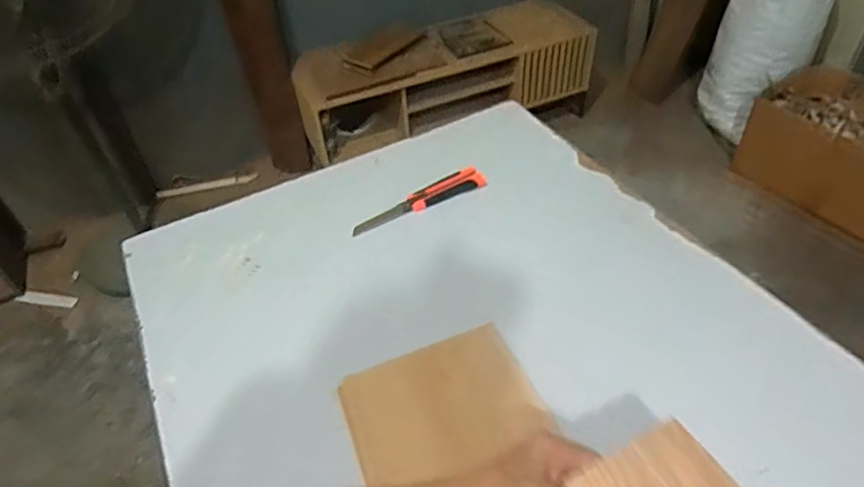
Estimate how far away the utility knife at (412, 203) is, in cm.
85.8
